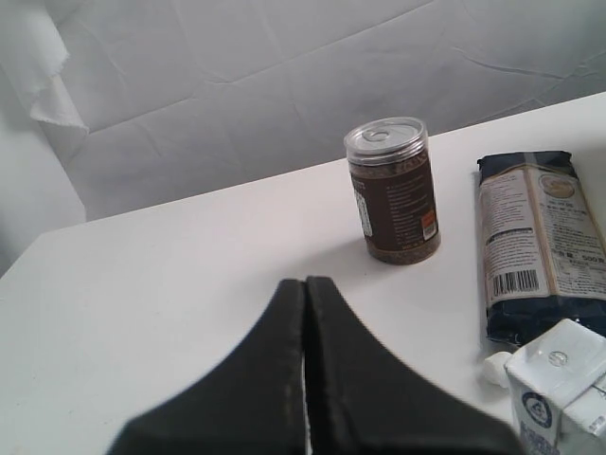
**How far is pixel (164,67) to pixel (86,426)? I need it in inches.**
Pixel (86,426) lies at a distance from pixel (164,67) of about 22.3 in.

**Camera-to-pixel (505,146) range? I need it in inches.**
The scene depth at pixel (505,146) is 22.0 in.

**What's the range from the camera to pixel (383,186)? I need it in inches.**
Pixel (383,186) has a depth from the camera of 15.1 in.

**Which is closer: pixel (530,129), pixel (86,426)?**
Of pixel (530,129) and pixel (86,426), nearest the camera position is pixel (86,426).

